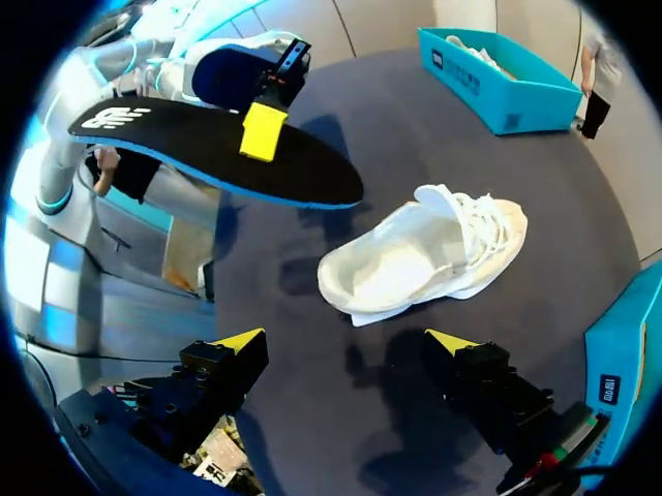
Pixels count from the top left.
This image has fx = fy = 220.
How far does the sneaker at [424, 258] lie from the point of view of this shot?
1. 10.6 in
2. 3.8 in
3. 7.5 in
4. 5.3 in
1
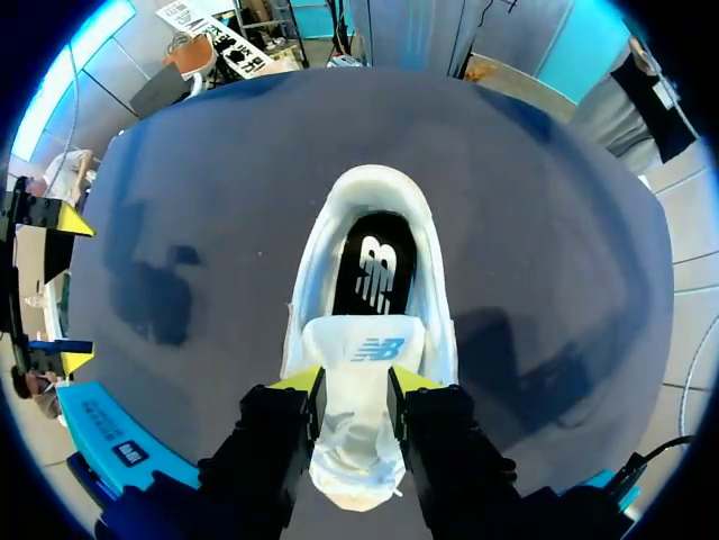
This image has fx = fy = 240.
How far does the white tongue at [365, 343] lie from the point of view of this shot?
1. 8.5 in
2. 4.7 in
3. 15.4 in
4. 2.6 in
2
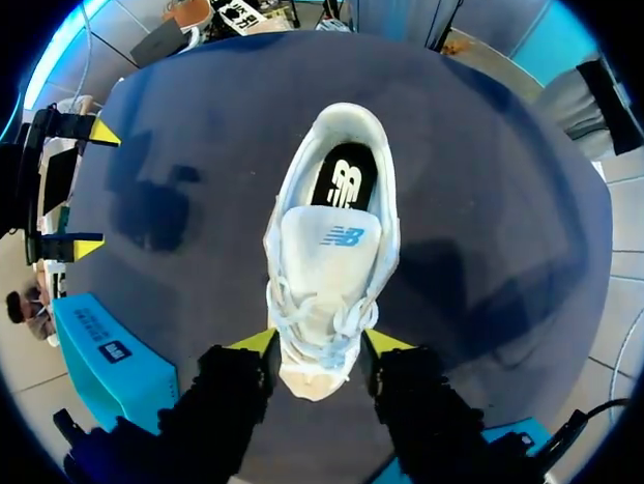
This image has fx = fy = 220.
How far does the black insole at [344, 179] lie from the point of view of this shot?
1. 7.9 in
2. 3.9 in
1
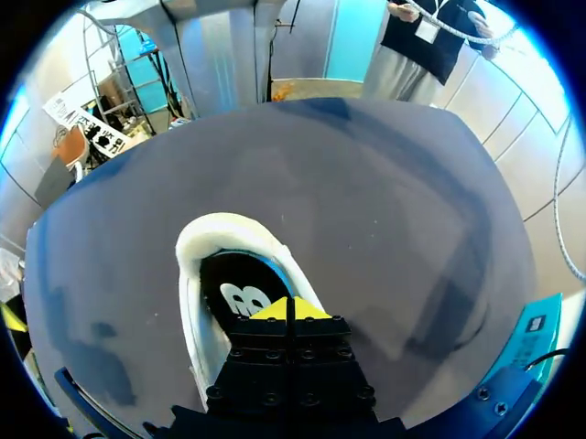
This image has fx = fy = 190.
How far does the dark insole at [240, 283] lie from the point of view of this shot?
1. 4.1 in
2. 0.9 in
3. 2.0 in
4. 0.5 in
1
